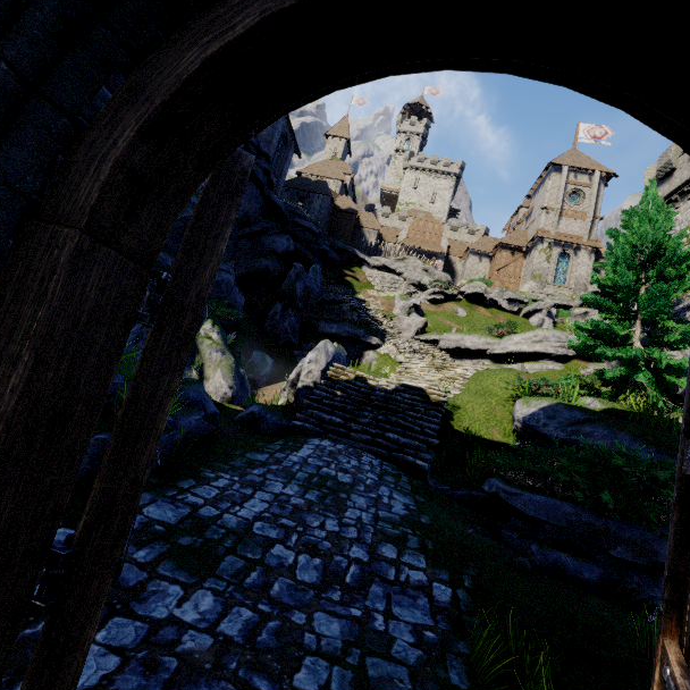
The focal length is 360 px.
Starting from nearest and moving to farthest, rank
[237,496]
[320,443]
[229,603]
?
[229,603], [237,496], [320,443]

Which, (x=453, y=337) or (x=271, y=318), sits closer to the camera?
(x=453, y=337)

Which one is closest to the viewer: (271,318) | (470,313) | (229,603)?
(229,603)

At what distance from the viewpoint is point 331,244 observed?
37.1 meters

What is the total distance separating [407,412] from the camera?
1061 centimetres

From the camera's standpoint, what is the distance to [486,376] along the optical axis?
1514 cm

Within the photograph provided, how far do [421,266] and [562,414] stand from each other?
3040 centimetres

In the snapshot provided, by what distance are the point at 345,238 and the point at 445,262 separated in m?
14.5

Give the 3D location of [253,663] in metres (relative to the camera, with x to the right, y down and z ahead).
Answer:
(-0.61, 2.14, 2.48)

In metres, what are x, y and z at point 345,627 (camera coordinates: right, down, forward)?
(0.00, 2.40, 3.13)

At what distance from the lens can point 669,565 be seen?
7.57 feet

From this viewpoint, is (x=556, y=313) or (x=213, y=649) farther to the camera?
(x=556, y=313)

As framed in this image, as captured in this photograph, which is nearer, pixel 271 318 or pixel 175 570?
pixel 175 570

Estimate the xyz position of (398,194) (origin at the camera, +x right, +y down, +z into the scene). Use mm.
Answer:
(10829, -30301, 72438)

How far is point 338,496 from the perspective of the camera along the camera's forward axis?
5.78 meters

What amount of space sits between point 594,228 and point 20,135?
48.8m

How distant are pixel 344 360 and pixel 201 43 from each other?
13.3 metres

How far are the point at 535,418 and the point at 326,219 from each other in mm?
38865

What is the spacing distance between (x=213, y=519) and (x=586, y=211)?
47.7 m

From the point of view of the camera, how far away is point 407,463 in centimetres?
870

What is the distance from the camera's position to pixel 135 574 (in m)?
2.99

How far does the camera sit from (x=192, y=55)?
132 cm

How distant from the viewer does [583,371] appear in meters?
15.5
